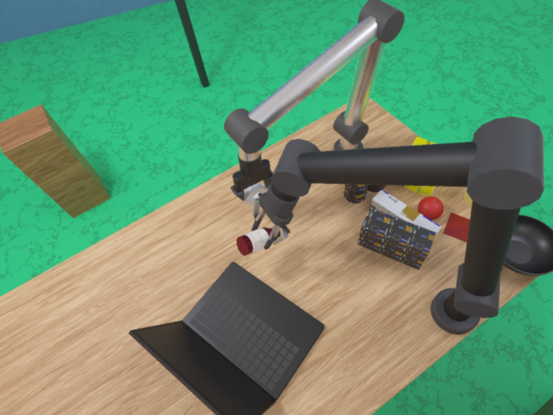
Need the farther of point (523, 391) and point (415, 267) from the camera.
Point (523, 391).
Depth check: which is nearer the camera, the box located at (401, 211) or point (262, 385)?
Point (262, 385).
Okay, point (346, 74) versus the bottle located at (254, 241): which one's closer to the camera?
The bottle located at (254, 241).
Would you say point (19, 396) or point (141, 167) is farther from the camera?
Point (141, 167).
